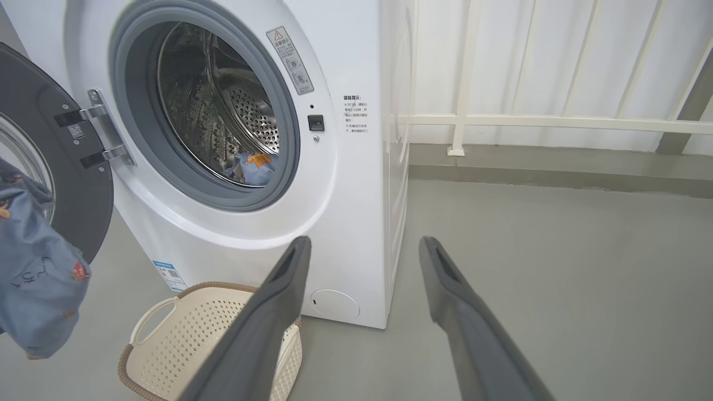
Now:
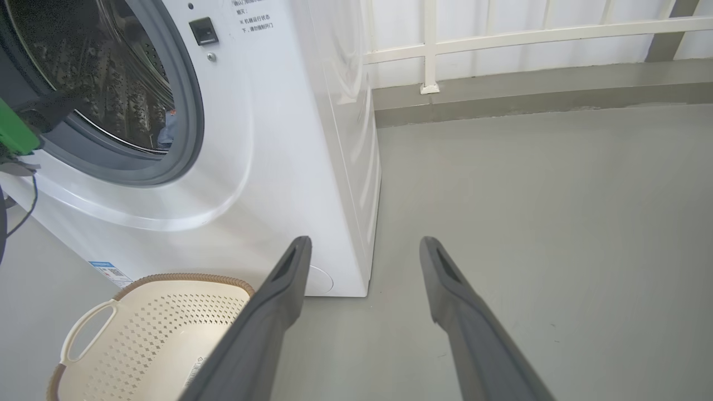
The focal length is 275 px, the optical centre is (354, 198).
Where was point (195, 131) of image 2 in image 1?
[286, 180]
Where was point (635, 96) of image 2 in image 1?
[644, 183]
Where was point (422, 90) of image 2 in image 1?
[449, 152]
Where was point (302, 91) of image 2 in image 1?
[376, 171]
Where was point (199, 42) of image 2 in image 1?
[310, 128]
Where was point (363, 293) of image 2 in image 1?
[383, 325]
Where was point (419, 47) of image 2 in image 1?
[451, 117]
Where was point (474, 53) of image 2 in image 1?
[499, 127]
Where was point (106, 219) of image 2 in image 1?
[188, 230]
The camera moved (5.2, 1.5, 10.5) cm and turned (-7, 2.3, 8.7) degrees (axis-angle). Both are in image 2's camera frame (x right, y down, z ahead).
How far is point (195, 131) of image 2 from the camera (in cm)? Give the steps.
Match in image 1: (286, 180)
Lens distortion: small
Without the rotation = (286, 180) rotated by (7, -2.3, -8.7) degrees = (269, 157)
Disparity in x = 269 − 195 = 74 px
Pixels from centre = 269 − 354 = -85 px
Depth = (focal length × move right − pixels from centre × move ahead) ÷ disparity = (275 × 5.2 − (-85) × 10.5) ÷ 74 = (1430 − (-892.5)) ÷ 74 = 2322.5 ÷ 74 = 31.4 cm
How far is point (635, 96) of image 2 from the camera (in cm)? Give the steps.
Match in image 1: (644, 183)
Lens distortion: too large to triangulate
Depth by eye ≈ 87.2 cm
